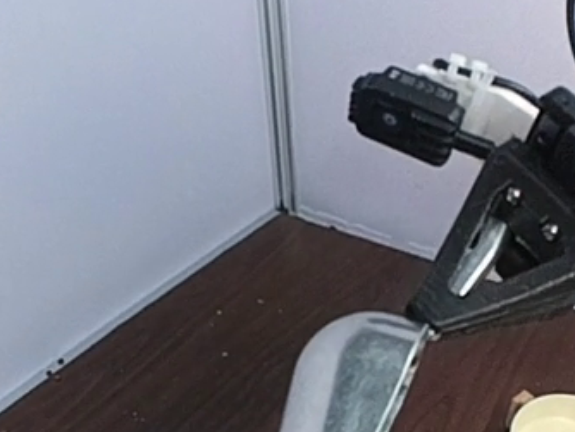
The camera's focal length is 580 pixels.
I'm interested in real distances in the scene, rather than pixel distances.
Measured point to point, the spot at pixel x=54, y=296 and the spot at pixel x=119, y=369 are 0.129 meters apart.
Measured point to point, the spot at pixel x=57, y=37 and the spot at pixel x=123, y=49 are 0.100 meters apart.
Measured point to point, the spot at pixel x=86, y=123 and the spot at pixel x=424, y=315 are 0.592 meters apart.
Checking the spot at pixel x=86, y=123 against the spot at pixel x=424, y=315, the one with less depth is the spot at pixel x=424, y=315.
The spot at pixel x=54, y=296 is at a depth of 0.701 meters.
